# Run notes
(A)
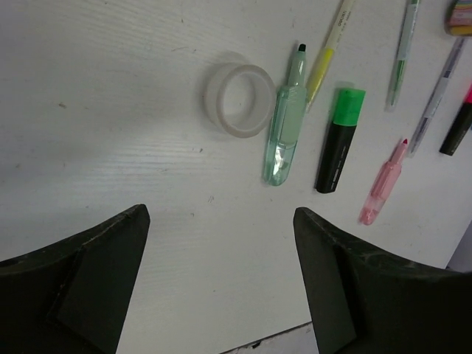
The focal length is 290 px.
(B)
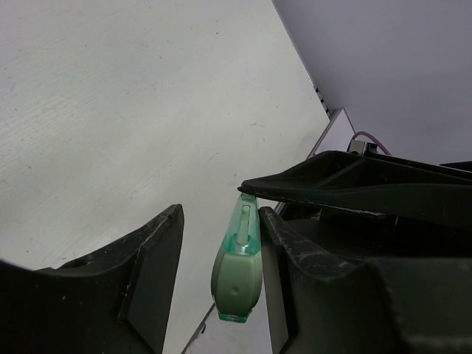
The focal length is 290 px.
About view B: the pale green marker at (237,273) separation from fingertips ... 6.8 centimetres
